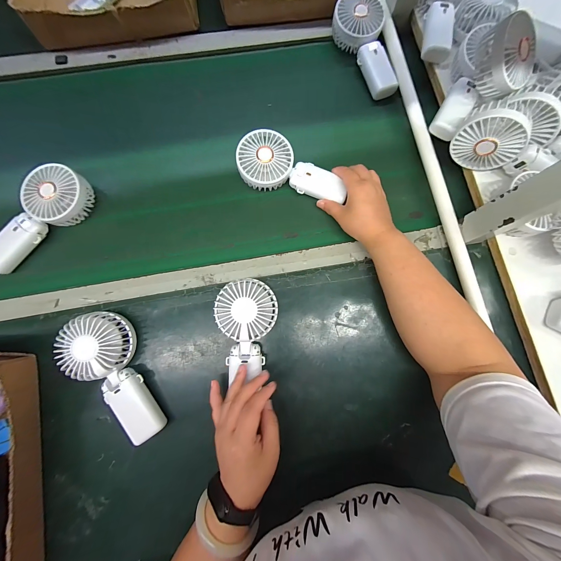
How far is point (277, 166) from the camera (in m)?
0.388
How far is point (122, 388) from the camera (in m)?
0.309
